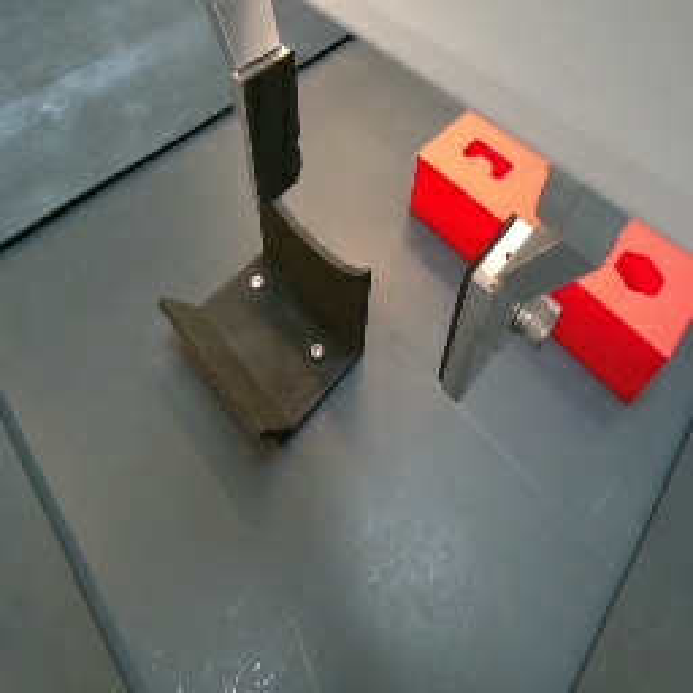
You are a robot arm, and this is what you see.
1. please estimate depth for pixel (688, 420)
Give it in centimetres. Answer in JSON.
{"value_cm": 32.3}
2. please estimate depth for pixel (642, 177)
Give it in centimetres. Answer in JSON.
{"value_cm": 6.1}
3. please estimate depth for the fixture located at (272, 339)
Give it in centimetres. Answer in JSON.
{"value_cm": 34.0}
